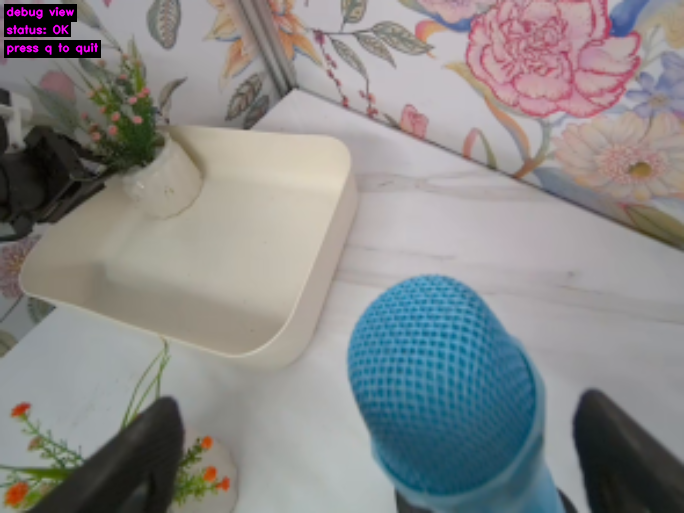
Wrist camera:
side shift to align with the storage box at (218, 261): 0.20 m left
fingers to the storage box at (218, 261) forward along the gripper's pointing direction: 0.35 m
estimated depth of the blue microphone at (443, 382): 0.09 m
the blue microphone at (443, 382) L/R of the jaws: right
